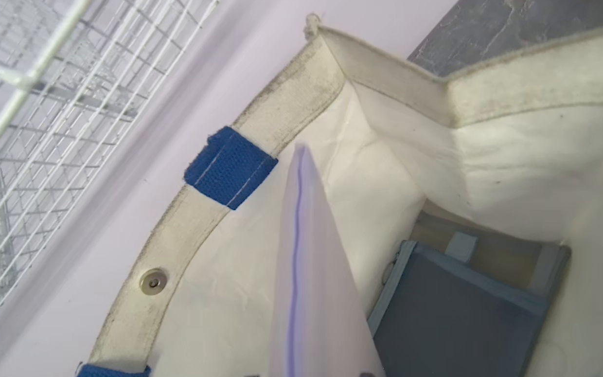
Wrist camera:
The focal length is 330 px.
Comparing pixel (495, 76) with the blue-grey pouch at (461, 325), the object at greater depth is the blue-grey pouch at (461, 325).
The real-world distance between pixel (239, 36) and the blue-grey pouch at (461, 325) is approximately 30 centimetres.
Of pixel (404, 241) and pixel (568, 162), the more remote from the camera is pixel (404, 241).
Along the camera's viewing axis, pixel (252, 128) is 17 centimetres out.
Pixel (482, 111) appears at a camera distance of 12 centimetres.
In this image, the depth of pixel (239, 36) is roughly 30 centimetres.
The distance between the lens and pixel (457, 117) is 12 centimetres.
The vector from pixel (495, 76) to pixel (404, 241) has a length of 22 centimetres.
